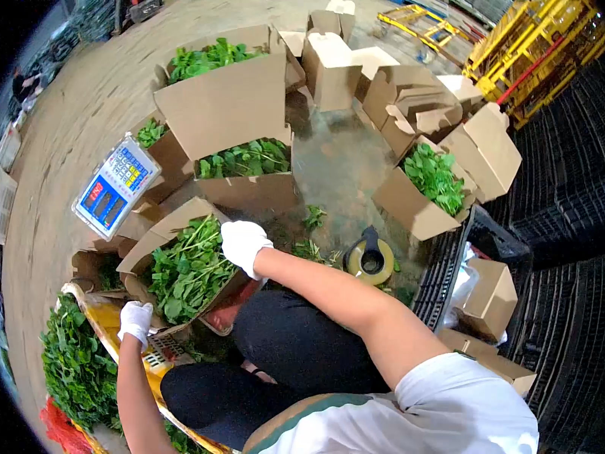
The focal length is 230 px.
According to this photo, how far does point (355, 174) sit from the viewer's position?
82.7 centimetres

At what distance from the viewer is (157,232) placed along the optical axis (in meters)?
0.418

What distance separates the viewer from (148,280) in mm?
477

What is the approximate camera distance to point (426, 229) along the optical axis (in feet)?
2.267

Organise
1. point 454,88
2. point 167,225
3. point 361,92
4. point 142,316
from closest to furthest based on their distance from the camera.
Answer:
point 142,316
point 167,225
point 454,88
point 361,92

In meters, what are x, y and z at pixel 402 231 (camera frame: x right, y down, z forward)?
(0.357, 0.016, 0.777)

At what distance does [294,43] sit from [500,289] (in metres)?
1.263

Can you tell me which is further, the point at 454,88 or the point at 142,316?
the point at 454,88

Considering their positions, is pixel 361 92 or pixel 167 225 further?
pixel 361 92

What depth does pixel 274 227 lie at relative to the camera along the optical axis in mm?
776

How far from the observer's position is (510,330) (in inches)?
19.43

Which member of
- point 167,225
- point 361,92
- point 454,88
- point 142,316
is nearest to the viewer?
point 142,316

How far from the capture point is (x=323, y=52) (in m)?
0.659

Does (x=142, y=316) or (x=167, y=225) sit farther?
(x=167, y=225)

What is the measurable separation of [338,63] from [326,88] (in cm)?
11.1

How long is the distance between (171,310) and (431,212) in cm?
75.2

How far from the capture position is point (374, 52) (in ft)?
2.524

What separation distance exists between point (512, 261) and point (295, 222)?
82.0cm

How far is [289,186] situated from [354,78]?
1.562 ft

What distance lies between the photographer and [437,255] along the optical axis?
0.691 metres

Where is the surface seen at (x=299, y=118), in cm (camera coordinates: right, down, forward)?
(-1.9, -43.5, 85.9)

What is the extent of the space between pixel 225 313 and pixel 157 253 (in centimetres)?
26.4

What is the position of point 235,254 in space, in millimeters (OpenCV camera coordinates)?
(-111, 45, 370)
